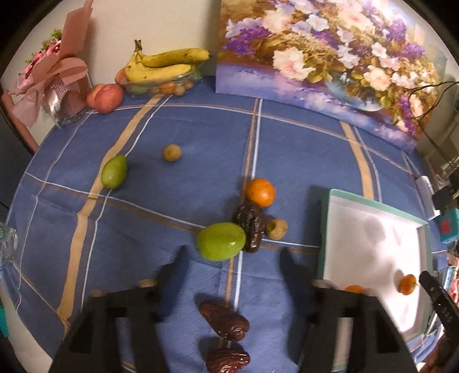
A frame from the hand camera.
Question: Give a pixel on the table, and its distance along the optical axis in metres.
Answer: column 171, row 217, 0.206 m

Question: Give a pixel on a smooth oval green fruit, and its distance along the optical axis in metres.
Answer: column 221, row 241, 0.163 m

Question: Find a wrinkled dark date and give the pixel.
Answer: column 249, row 227

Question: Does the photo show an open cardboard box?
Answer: No

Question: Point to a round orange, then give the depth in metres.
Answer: column 260, row 191, 0.199 m

